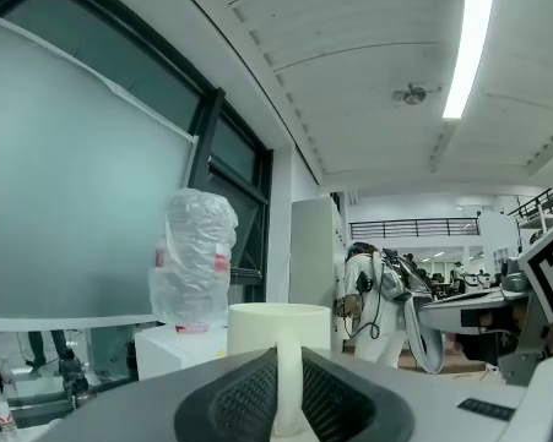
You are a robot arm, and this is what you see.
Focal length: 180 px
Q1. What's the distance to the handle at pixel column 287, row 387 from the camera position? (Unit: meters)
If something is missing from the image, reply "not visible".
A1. 0.08 m

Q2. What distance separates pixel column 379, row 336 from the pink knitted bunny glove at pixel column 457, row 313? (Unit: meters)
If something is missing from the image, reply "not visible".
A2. not visible

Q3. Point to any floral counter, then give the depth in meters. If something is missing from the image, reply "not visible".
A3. not visible

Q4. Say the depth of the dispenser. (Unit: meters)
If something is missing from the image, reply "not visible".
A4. 0.38 m

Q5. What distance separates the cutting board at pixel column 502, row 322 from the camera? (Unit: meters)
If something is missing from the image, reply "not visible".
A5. not visible

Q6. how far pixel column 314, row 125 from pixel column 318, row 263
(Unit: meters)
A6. 1.77 m

